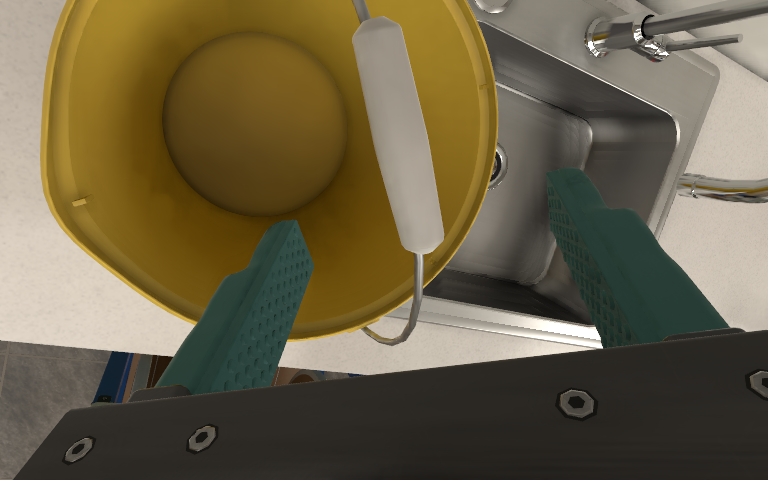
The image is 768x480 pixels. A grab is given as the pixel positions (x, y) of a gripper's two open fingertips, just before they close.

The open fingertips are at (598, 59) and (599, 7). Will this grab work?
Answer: No

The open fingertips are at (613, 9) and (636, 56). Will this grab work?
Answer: Yes

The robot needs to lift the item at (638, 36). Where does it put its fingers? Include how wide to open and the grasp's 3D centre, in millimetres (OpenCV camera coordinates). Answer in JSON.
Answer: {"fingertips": [[621, 57], [624, 6]], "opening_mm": 62, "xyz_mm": [315, -274, 610]}

